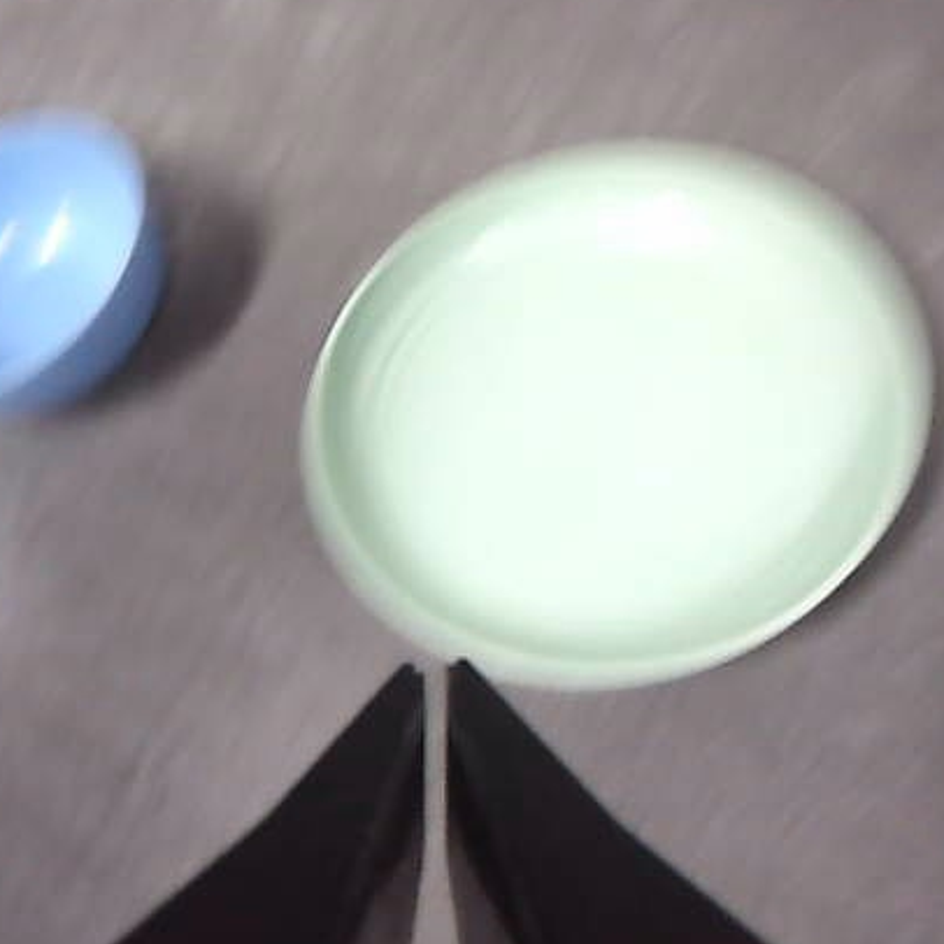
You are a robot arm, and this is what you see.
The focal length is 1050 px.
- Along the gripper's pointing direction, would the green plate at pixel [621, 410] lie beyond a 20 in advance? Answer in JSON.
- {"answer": false}
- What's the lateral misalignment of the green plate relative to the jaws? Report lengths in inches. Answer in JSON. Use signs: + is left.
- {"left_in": -2.6}
